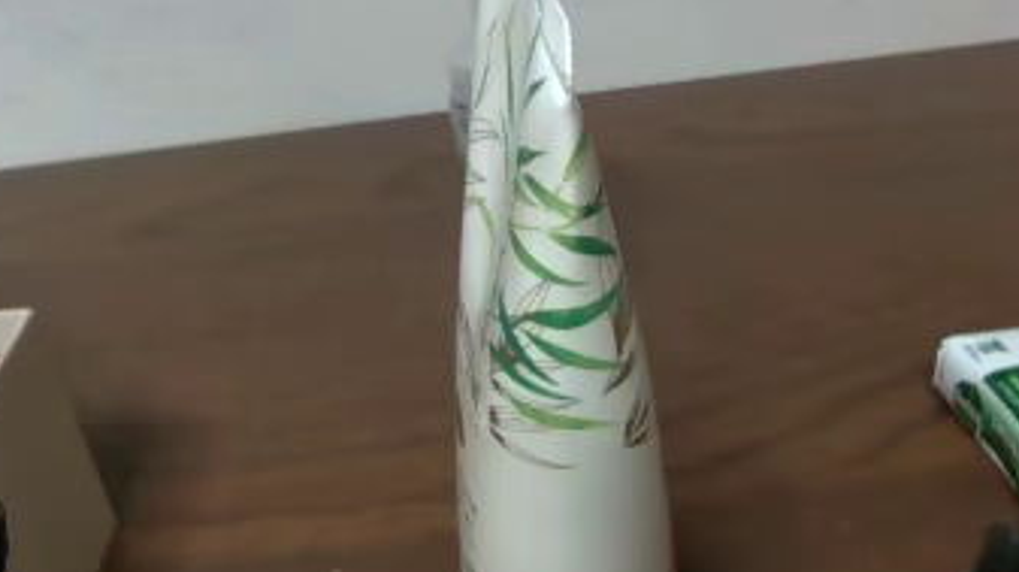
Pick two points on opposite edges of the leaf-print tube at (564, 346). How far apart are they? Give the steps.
True size ≈ 3.3 cm
Edge pixels: (457, 354), (638, 342)
Size in pixels = sqrt((638 - 457)^2 + (354 - 342)^2) = 181 px
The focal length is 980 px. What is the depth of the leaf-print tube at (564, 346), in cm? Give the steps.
Distance from the camera = focal length * true size / size in pixels = 980 * 3.3 / 181 = 17.9 cm
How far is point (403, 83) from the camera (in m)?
0.592
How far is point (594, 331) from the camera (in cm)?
16.5
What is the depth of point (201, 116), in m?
0.592
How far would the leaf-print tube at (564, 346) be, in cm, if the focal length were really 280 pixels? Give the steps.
Distance from the camera = focal length * true size / size in pixels = 280 * 3.3 / 181 = 5.1 cm
